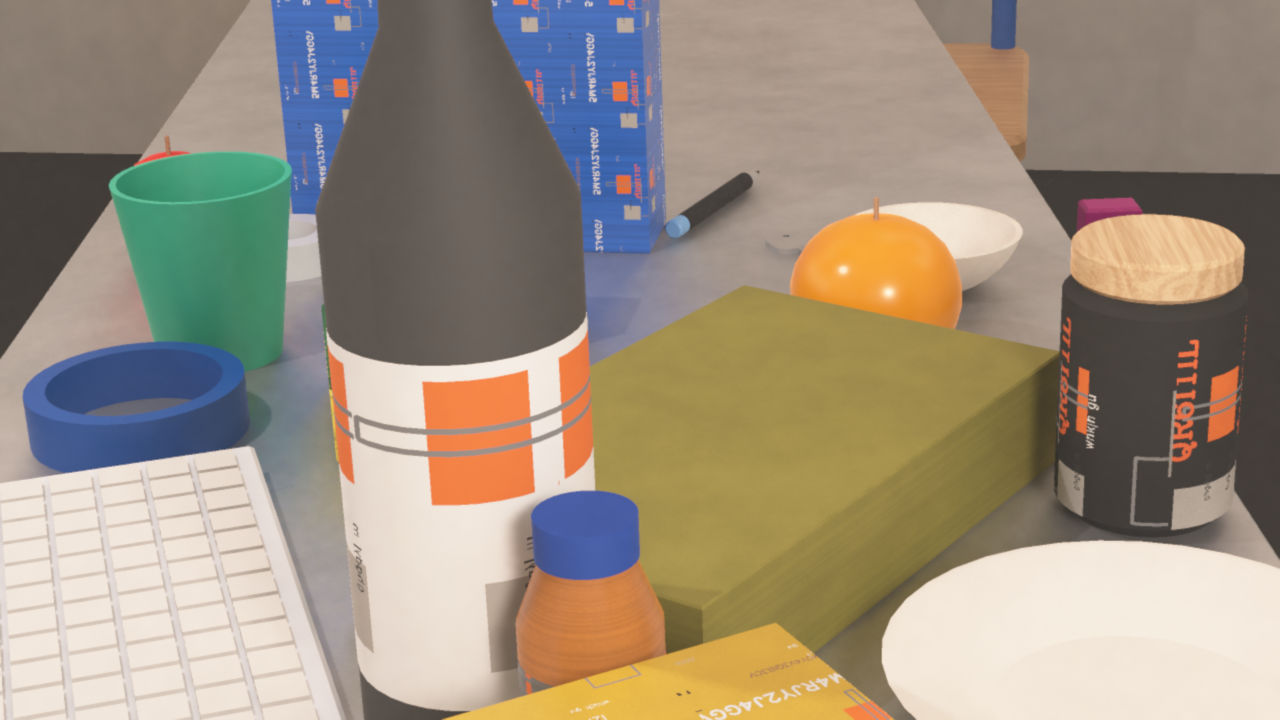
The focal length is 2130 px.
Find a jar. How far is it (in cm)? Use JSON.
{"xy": [1150, 374], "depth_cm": 77.4}
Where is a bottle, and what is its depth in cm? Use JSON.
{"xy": [585, 593], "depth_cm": 58.5}
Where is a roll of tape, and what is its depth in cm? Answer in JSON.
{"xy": [131, 382], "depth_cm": 96.2}
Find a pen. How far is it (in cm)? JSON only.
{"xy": [710, 204], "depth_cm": 117.9}
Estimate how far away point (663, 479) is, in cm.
75.3
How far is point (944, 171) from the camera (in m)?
1.249
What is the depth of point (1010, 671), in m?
0.708
